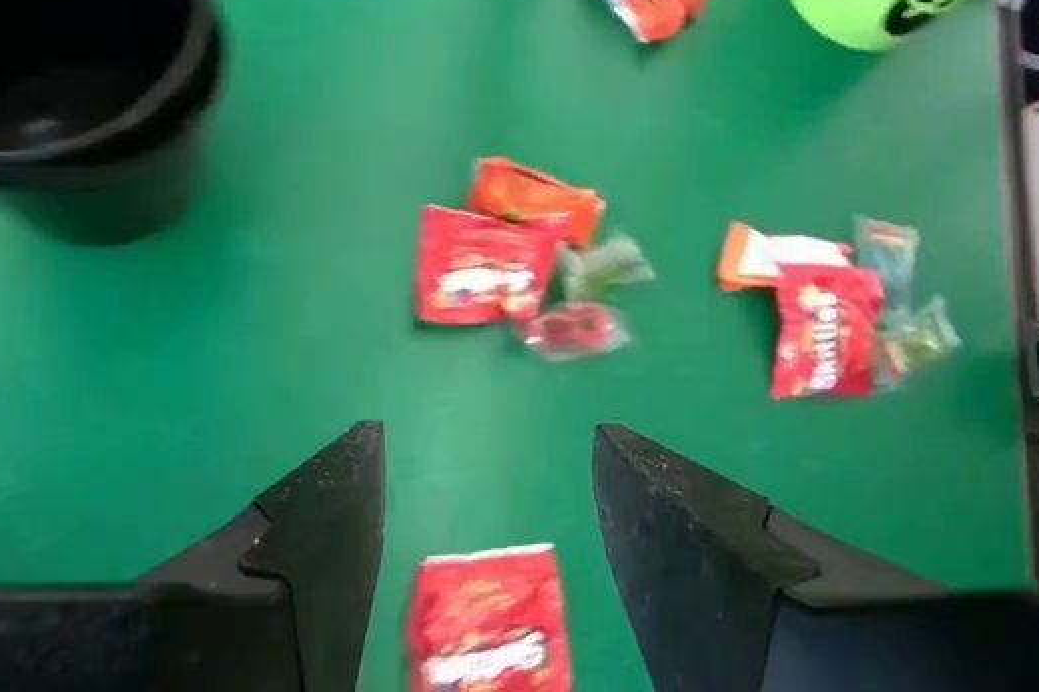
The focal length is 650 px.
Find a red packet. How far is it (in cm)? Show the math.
Position in the image: (486, 616)
Edge pixels: (410, 617), (562, 617)
Apparent span = 562 - 410 = 152 px
Actual span ~ 7.6 cm
Distance = focal length * actual span / apparent span = 650 * 7.6 / 152 = 32.5 cm
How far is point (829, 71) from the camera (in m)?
0.46
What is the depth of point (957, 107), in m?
0.47
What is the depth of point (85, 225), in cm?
30.3
